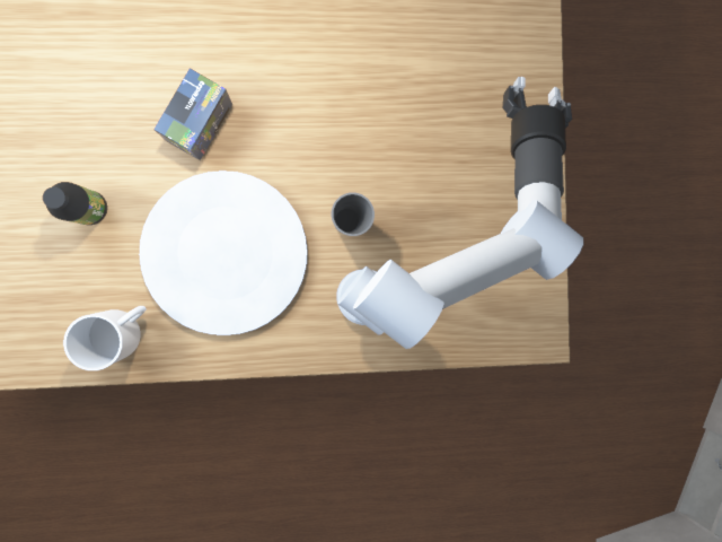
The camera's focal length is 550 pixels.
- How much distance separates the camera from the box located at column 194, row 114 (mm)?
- 825 millimeters
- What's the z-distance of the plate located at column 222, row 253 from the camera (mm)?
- 905 millimeters
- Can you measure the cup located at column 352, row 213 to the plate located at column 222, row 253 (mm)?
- 226 millimeters
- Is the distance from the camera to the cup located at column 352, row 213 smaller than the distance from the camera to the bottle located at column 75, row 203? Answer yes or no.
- no
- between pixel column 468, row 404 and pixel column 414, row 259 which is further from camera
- pixel column 468, row 404
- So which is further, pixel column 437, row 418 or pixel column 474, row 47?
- pixel column 437, row 418
